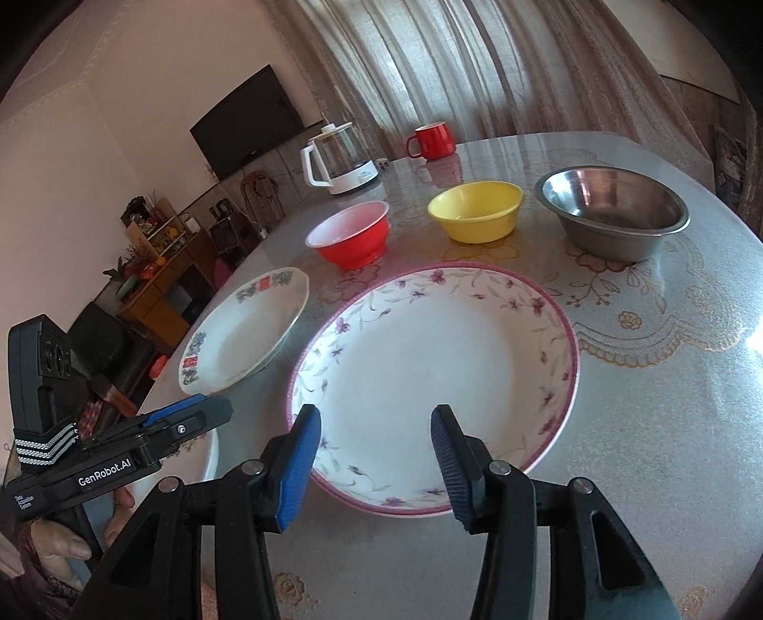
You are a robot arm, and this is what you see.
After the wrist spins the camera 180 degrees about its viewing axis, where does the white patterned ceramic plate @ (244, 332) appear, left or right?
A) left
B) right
B
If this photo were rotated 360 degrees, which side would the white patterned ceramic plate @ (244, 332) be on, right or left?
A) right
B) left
B
